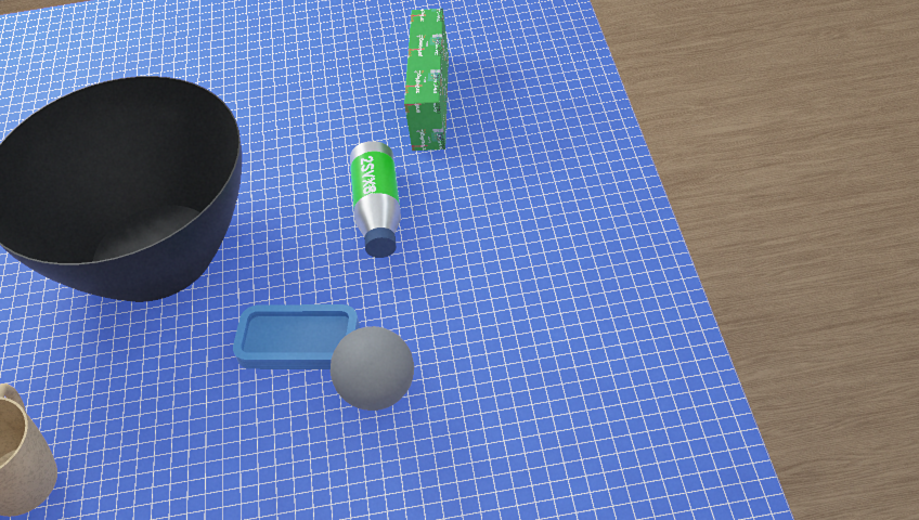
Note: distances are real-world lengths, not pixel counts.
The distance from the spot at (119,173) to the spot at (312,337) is 29.0 cm.
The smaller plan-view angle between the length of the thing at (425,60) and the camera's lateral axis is 89 degrees.
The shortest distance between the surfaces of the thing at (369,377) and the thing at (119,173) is 15.5 cm.
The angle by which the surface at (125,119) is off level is 69 degrees.
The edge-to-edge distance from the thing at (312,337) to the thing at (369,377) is 0.9 cm.
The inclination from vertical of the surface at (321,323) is 90 degrees.
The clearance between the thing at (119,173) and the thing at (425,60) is 17.4 cm.
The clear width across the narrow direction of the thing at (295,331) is 4.6 cm.
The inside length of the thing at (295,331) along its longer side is 9.6 cm.
